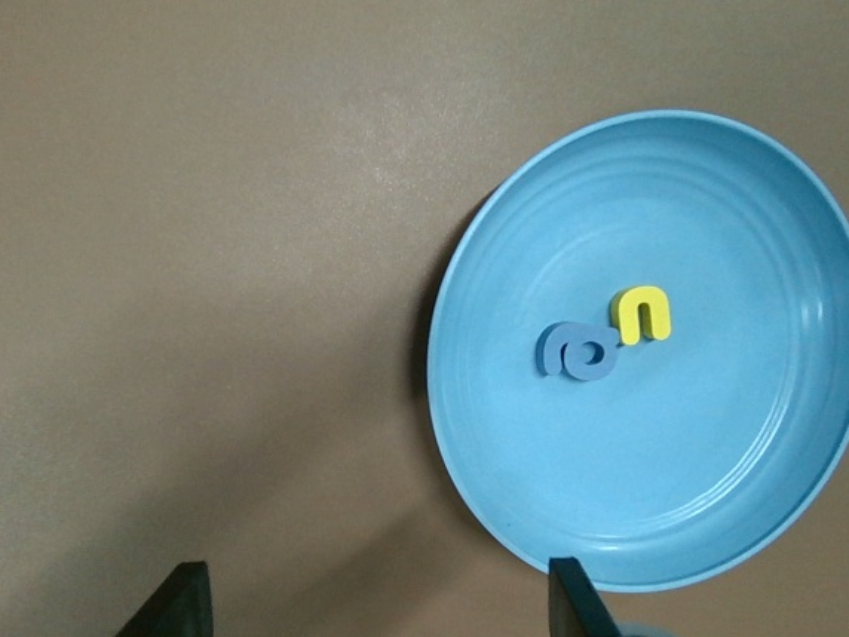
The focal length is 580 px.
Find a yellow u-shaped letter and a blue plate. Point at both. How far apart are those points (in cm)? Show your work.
Yellow u-shaped letter: at (638, 305), depth ≈ 24.7 cm
Blue plate: at (658, 471), depth ≈ 26.0 cm
Gap in the image plane ≈ 7.6 cm
Depth gap = 26.0 − 24.7 = 1.3 cm
Total distance = √(gap in the image plane² + depth gap²) = √(7.6² + 1.3²) = 7.7 cm
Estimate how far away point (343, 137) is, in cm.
22.5
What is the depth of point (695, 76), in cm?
24.7
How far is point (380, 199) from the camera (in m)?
0.230
